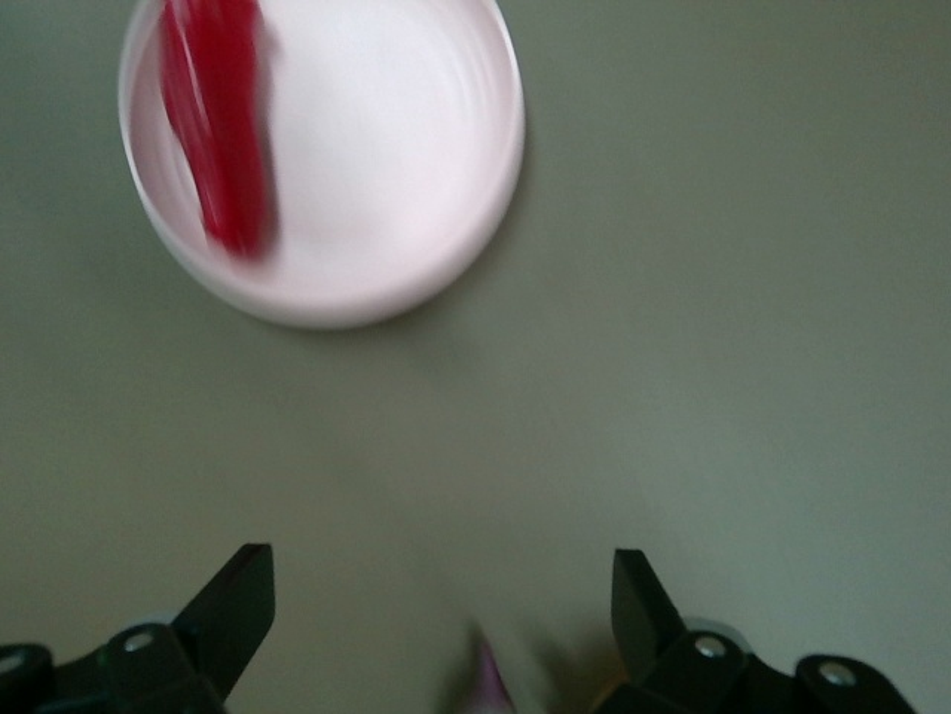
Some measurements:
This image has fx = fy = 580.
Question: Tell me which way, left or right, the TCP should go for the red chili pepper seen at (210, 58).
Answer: left

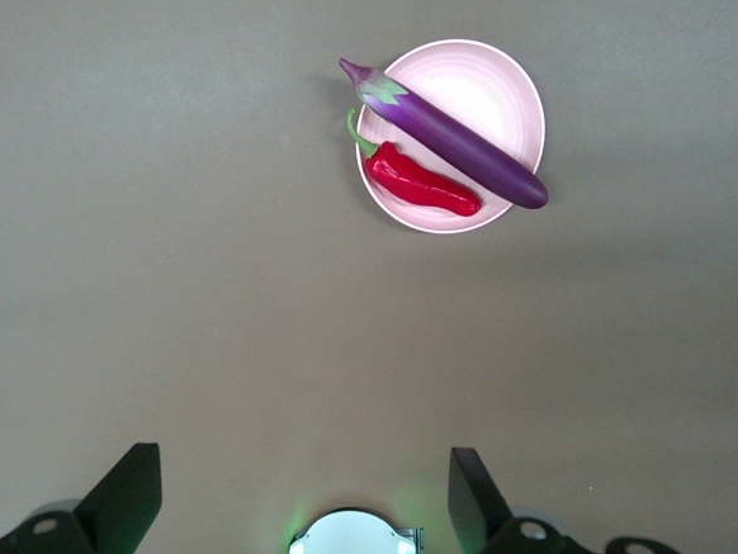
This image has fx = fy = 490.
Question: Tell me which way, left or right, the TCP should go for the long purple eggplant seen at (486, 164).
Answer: right

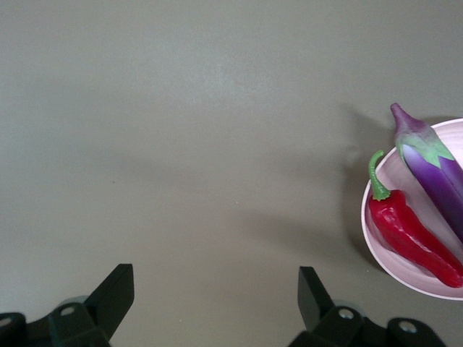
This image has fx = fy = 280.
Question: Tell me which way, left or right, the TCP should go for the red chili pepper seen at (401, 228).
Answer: right

